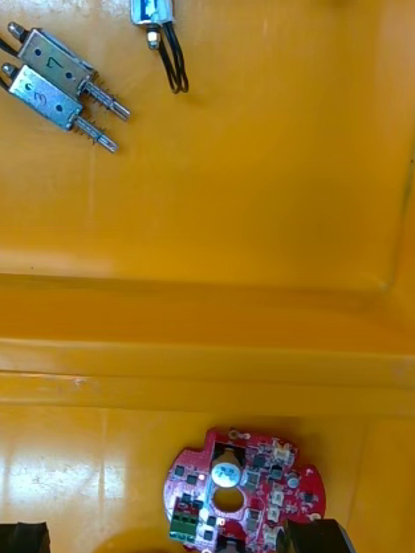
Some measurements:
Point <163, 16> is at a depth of 8.4 inches.
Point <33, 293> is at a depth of 9.5 inches.
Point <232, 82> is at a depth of 9.3 inches.
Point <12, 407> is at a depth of 10.8 inches.
